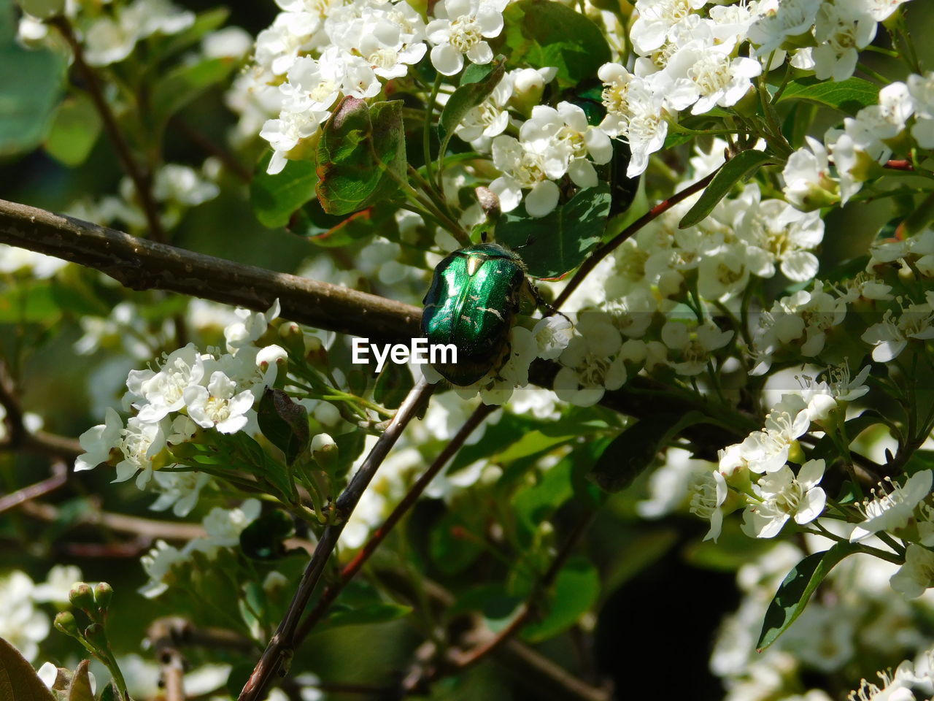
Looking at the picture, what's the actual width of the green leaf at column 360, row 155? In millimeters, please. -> Maybe 11 mm.
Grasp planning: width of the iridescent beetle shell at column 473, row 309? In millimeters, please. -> Just about 11 mm.
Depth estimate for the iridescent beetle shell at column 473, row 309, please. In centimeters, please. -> The depth is 17.8 cm.
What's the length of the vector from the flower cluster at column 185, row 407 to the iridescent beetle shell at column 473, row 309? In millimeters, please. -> I'd say 36 mm.
